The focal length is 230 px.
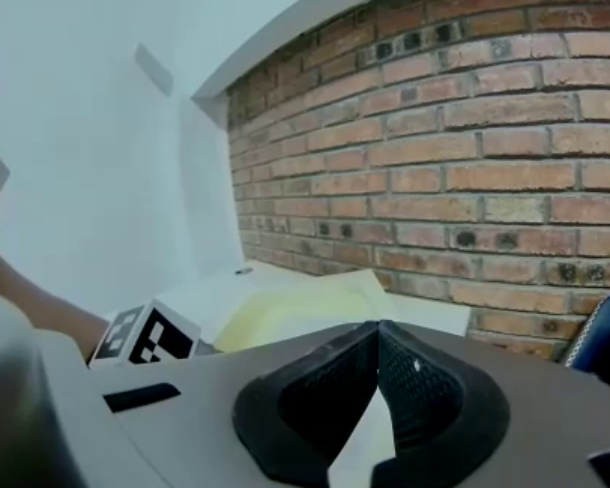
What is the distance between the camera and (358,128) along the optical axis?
1.527 ft

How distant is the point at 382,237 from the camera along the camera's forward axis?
496 mm

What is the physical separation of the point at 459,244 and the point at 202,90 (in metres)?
0.977

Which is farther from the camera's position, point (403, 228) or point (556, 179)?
point (403, 228)

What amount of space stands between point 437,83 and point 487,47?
4.61 inches

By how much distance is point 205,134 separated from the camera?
2.845ft

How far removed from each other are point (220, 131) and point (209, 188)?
239mm

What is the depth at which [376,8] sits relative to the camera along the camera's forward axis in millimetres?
337

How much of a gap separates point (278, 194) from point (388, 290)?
44.9 cm

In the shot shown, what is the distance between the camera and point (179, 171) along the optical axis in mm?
841

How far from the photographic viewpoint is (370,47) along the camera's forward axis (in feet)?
1.252

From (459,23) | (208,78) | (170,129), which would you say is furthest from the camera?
(170,129)

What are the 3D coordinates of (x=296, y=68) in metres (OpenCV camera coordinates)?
(-0.054, -0.497, 0.555)

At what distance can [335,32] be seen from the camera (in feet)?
1.415

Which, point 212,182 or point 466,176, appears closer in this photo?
point 466,176

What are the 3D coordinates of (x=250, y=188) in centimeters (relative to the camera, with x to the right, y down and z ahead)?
(-21.1, -20.3, 86.3)

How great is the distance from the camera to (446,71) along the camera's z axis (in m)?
0.288

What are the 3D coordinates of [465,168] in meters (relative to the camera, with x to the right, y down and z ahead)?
(0.280, -0.132, 0.321)

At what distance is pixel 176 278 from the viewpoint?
895mm

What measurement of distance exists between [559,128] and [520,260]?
0.246 metres

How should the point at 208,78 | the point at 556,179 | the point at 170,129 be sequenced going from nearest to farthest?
the point at 556,179 → the point at 208,78 → the point at 170,129

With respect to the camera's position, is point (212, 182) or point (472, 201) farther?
point (212, 182)
